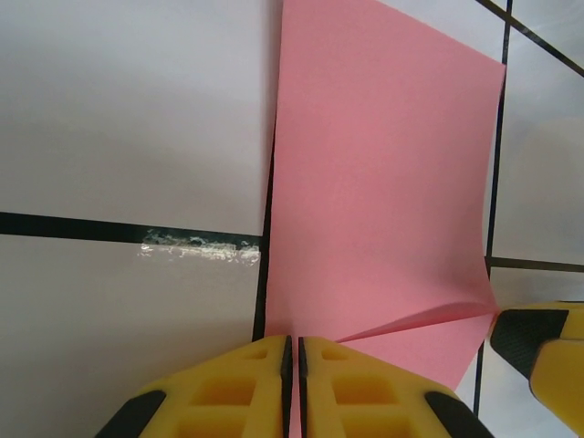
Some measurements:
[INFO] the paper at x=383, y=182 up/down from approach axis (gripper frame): 3.3 cm up
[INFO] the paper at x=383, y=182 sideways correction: 2.8 cm to the right
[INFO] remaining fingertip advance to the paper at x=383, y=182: 3.8 cm
